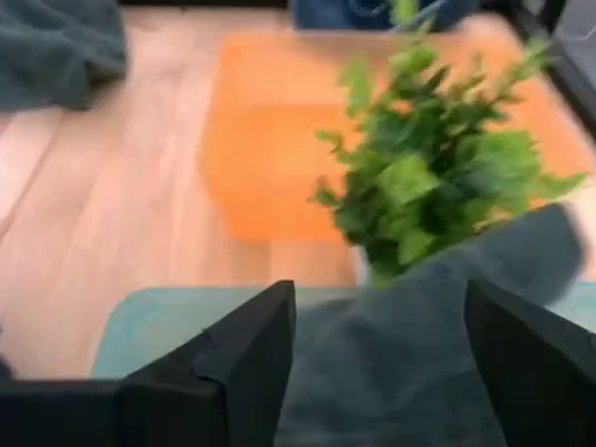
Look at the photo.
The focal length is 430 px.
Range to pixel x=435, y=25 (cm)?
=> 48.5
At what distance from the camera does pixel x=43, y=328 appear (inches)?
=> 10.8
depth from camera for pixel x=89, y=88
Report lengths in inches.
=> 17.9
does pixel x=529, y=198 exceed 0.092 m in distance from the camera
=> Yes.
